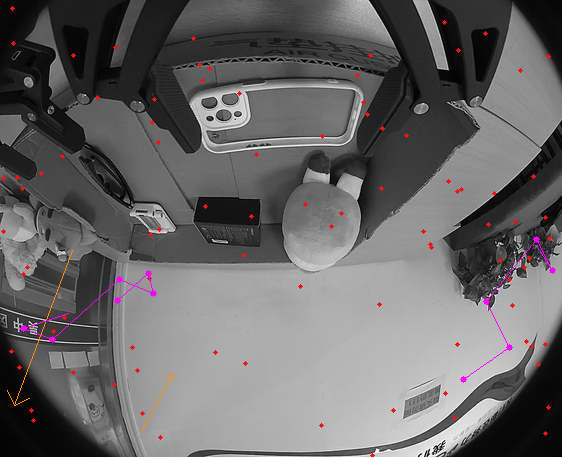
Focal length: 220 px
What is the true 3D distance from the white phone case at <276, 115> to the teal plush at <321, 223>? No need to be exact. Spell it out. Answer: Twelve centimetres
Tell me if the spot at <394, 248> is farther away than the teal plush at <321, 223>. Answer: Yep
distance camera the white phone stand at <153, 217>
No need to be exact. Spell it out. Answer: Thirty-two centimetres
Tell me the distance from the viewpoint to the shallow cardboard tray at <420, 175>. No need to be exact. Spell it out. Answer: Fifteen centimetres
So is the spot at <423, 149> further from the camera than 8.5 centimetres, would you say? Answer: Yep
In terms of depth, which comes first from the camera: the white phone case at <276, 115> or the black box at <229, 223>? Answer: The white phone case
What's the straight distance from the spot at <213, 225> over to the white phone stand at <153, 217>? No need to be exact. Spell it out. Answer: Twelve centimetres
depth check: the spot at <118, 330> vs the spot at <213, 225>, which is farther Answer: The spot at <118, 330>
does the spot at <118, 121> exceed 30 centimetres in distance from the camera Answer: Nope
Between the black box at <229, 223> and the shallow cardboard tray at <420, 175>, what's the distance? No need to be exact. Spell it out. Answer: Twenty-five centimetres
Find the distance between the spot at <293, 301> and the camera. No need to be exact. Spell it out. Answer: Seventy-eight centimetres
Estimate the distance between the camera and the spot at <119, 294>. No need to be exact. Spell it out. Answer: Seventy-four centimetres
